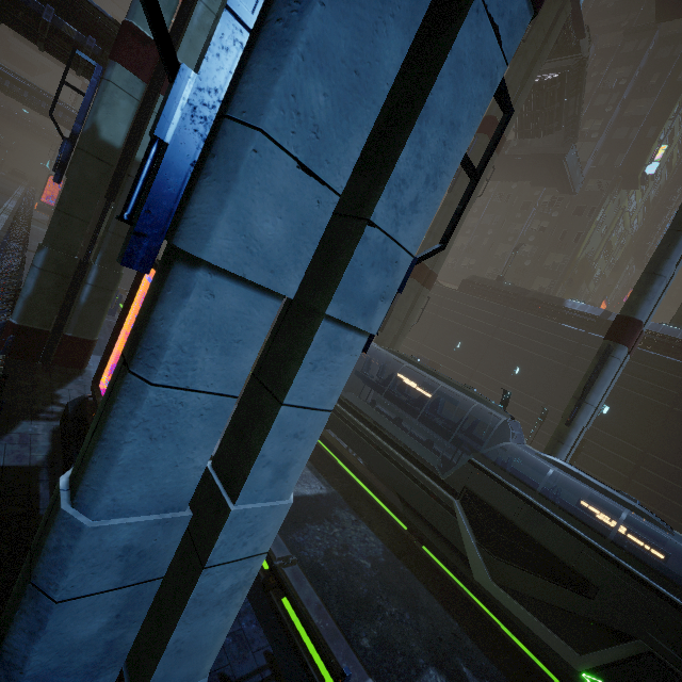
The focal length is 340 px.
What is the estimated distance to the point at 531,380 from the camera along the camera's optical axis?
26656 millimetres

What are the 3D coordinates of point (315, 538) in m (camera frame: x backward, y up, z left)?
(-10.75, -6.23, 0.79)

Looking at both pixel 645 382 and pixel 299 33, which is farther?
pixel 645 382

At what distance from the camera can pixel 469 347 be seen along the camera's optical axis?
30.6m

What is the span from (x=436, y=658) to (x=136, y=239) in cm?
1140

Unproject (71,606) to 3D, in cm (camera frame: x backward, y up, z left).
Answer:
(-256, -200, 202)

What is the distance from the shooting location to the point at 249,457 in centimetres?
331

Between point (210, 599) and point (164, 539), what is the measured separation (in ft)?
3.90

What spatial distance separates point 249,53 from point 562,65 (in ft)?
115

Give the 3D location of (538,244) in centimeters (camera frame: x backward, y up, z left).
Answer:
(-3828, 1083, -2219)

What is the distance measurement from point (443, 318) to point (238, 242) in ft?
106

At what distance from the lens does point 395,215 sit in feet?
10.2

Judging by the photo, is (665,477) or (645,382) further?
(645,382)

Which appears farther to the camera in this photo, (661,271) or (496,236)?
(496,236)

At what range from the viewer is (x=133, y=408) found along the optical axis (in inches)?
94.1

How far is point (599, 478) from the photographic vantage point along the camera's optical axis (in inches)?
880

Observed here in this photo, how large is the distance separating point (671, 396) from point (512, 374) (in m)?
9.34

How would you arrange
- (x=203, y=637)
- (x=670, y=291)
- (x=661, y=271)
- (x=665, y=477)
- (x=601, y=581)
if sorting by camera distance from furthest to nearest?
(x=670, y=291), (x=665, y=477), (x=661, y=271), (x=601, y=581), (x=203, y=637)

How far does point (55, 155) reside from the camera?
2057 inches

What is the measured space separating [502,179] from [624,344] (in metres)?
31.7

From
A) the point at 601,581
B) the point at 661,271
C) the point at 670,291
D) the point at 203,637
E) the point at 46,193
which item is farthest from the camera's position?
the point at 670,291

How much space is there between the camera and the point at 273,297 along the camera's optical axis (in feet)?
8.86

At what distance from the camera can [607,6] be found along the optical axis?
41188mm
